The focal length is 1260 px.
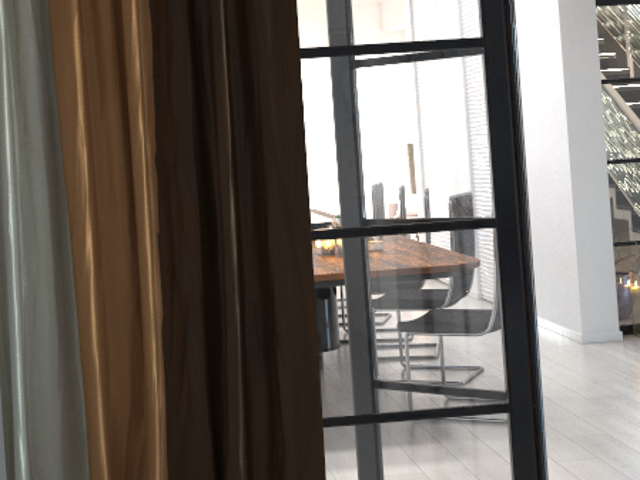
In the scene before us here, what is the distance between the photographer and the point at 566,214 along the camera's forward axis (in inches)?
321

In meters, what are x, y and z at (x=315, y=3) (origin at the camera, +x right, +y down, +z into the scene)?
(-0.01, -0.67, 3.53)

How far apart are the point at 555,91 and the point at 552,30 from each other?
39 centimetres

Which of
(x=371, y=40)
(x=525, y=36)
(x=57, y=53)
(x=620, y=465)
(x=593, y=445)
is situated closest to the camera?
(x=57, y=53)

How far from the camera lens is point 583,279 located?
318 inches

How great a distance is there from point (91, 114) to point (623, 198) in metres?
5.70

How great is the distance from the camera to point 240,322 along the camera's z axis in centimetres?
318

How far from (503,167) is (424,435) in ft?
2.58

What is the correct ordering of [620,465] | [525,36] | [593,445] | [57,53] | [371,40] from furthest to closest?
[525,36]
[593,445]
[620,465]
[371,40]
[57,53]

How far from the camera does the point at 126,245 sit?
126 inches

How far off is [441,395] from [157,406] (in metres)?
0.90

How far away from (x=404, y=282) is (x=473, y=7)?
0.81 meters

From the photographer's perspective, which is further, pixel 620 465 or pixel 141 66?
pixel 620 465

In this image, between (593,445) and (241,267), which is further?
(593,445)

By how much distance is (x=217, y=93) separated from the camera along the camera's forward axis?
3.14 meters

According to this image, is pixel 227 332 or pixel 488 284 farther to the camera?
pixel 488 284

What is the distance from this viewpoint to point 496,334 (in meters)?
3.67

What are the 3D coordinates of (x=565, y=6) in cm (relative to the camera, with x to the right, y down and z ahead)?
(153, -146, 795)

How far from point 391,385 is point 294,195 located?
751 mm

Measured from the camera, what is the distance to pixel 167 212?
321 cm

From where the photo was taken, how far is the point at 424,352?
3647 mm

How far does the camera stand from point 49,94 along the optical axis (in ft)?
10.4

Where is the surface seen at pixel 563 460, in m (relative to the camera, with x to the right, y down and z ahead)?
(0.98, 0.89, 5.35)
